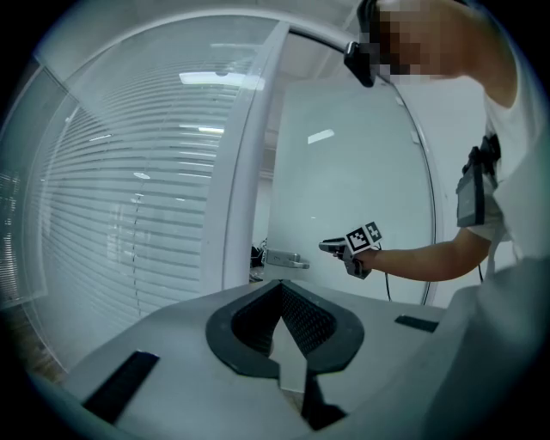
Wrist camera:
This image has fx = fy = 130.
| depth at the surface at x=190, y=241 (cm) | 20.7 |
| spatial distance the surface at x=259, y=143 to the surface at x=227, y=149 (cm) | 6.6 |
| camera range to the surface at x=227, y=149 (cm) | 22.6 |
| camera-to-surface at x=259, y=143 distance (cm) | 24.1 |
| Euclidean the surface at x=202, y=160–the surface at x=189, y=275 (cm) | 21.9 |
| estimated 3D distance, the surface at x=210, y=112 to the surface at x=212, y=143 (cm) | 9.0 |
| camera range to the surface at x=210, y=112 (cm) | 22.2 |
